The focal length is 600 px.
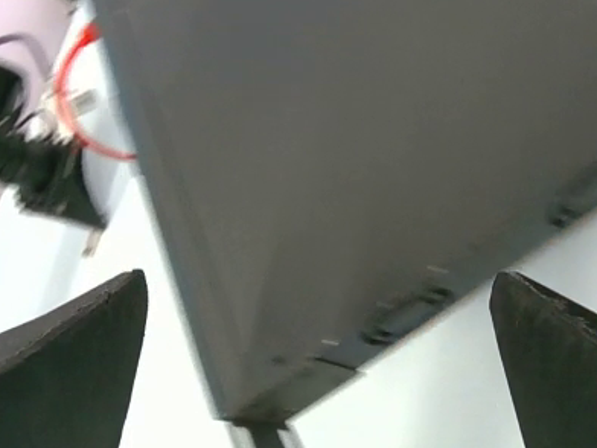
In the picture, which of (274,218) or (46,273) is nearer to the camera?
(274,218)

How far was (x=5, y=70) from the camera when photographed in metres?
0.629

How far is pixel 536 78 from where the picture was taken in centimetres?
21.2

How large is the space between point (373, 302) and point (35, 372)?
136mm

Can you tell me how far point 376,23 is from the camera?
0.263m

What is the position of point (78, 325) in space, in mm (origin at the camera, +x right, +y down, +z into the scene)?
(-42, 19, 115)

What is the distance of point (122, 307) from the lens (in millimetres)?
138

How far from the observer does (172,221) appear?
0.284 metres

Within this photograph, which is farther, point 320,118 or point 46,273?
point 46,273

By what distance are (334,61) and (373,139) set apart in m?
0.050

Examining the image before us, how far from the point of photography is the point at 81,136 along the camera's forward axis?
0.710m

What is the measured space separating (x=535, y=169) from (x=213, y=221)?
0.139 m

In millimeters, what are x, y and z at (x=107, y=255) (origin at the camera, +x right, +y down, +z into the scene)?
(-243, 39, 771)

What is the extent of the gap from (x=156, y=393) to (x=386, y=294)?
1.649ft

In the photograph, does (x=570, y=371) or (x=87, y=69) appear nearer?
(x=570, y=371)

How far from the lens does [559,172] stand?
0.196 meters

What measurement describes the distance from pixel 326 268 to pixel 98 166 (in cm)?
67.9

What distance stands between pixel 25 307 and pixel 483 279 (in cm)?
74.6

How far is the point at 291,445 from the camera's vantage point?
24.5cm

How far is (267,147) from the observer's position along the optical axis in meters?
0.270

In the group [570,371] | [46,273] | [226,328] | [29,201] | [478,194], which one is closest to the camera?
[570,371]

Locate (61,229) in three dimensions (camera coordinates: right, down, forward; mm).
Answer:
(-327, 7, 837)

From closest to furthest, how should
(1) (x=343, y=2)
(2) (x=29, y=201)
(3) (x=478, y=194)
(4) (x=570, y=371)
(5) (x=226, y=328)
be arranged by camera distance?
(4) (x=570, y=371), (3) (x=478, y=194), (5) (x=226, y=328), (1) (x=343, y=2), (2) (x=29, y=201)
